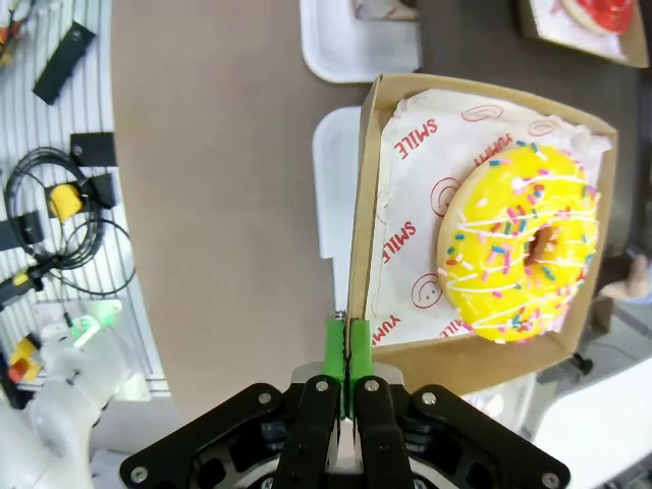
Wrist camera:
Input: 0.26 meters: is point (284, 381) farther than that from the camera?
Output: Yes
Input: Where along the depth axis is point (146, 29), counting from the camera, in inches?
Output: It's about 14.6 inches away.
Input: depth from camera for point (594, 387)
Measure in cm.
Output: 67.3 centimeters or so.
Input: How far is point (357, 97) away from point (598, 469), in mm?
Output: I'd say 1237 millimeters.
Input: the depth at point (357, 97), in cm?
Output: Somewhere near 43.0 centimeters.
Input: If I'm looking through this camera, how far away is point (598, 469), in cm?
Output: About 79.3 centimeters.
